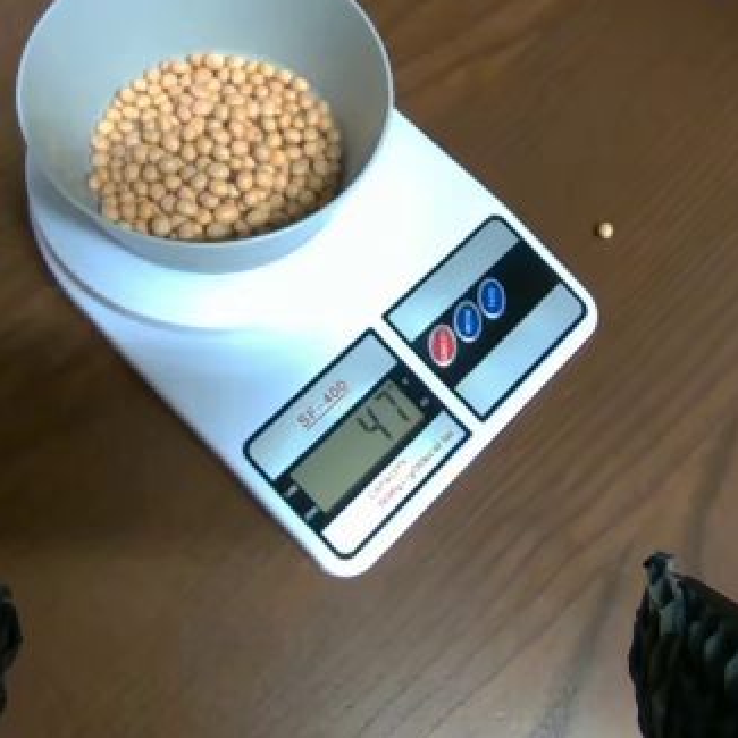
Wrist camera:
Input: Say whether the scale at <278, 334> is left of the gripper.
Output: Yes
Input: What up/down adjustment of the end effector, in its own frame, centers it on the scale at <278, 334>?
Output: Down by 4.2 cm
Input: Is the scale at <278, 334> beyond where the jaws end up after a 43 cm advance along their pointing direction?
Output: No
